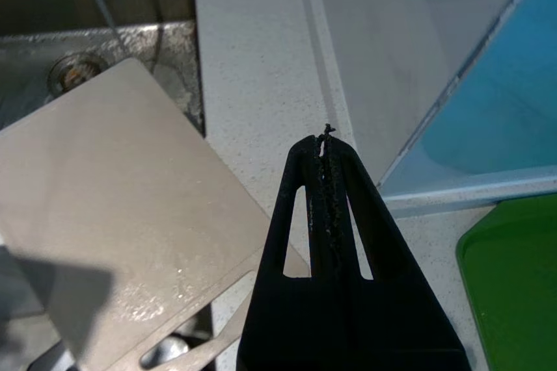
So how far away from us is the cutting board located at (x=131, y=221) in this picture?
Close to 478 millimeters.
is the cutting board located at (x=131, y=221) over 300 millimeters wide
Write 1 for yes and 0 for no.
0
